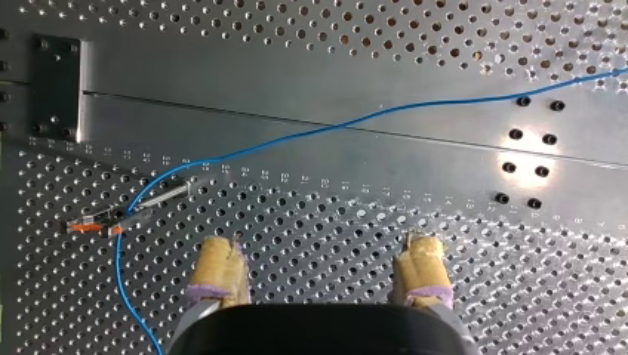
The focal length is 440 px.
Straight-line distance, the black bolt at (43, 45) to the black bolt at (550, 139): 48.2 centimetres.
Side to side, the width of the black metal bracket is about 5.1 centimetres.
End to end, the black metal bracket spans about 9.8 centimetres.
